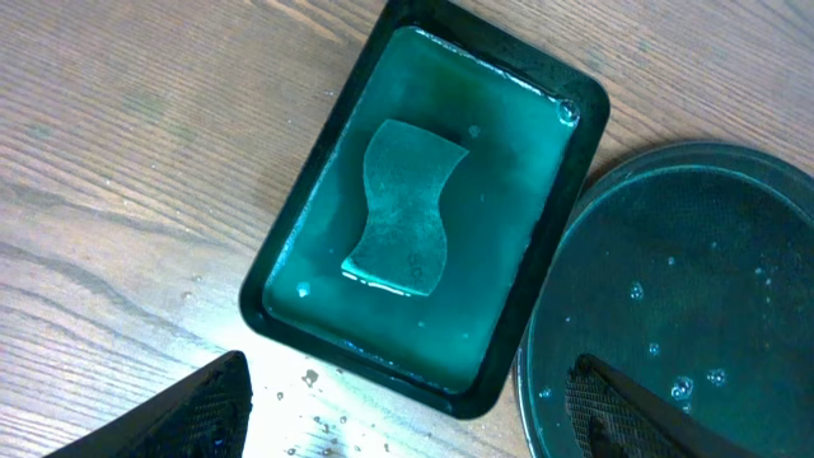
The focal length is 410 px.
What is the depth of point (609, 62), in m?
0.364
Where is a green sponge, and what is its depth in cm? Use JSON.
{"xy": [405, 209], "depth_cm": 29.6}
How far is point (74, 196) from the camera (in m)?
0.288
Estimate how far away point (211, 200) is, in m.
0.300
